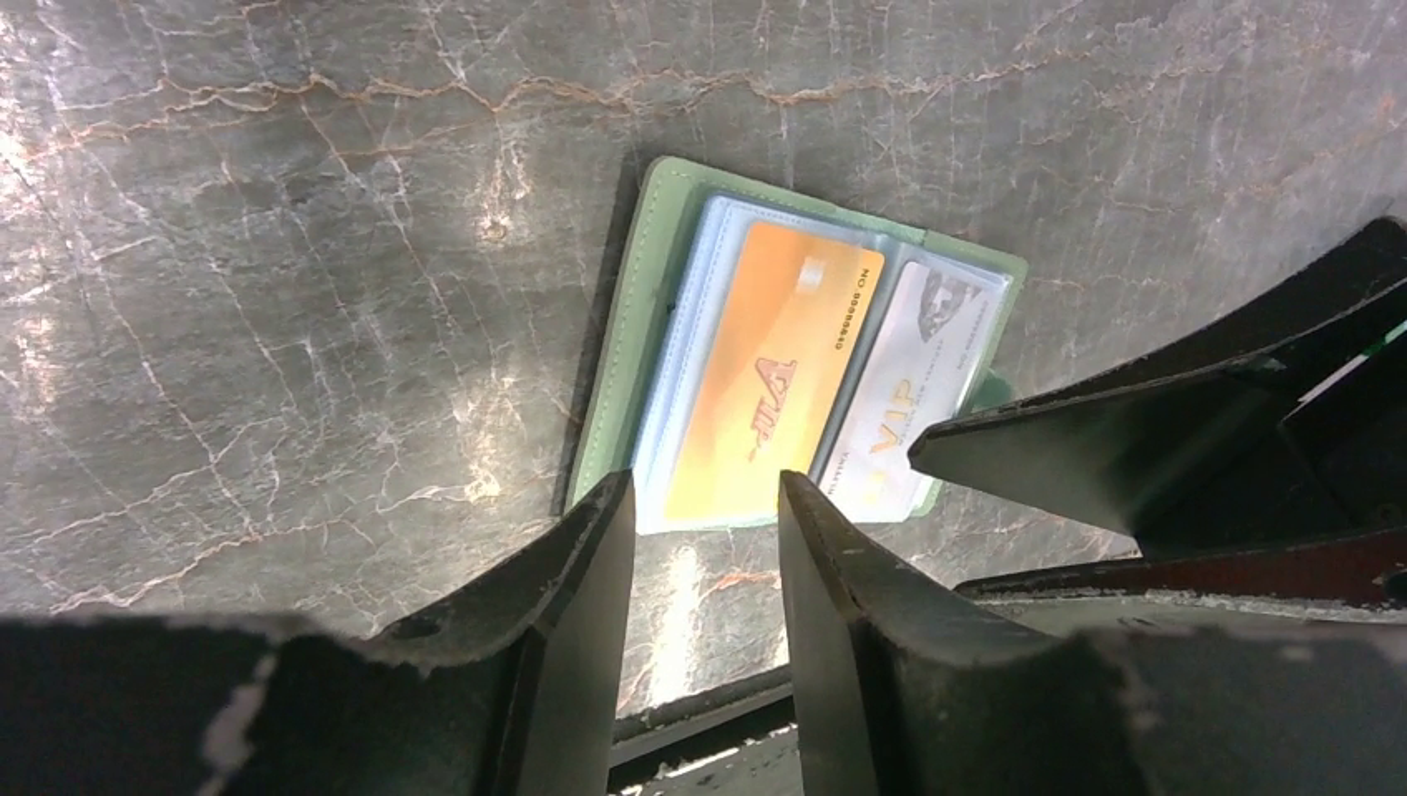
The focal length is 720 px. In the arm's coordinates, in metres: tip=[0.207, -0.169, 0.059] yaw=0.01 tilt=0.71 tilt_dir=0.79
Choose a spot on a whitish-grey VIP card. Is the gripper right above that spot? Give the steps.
Whitish-grey VIP card: at (944, 307)
Spot straight below the gripper: (609, 410)
Offset right in the picture: about 0.116 m
Offset up in the picture: about 0.012 m
Picture right, in the arm's axes = (cos(yaw), sin(yaw)) = (cos(0.01), sin(0.01)) = (1.000, 0.010)
Picture up, in the arm's axes = (-sin(yaw), cos(yaw)) = (-0.010, 1.000)
Move = offset right * picture right + offset up * picture up = 0.116 * (1.000, 0.010) + 0.012 * (-0.010, 1.000) = (0.116, 0.013) m
New position = tip + move = (0.207, -0.169) + (0.116, 0.013) = (0.323, -0.156) m
Length of the move = sqrt(0.116^2 + 0.013^2) = 0.117 m
Lined up (within 0.02 m)? 0.117 >= 0.02, so no
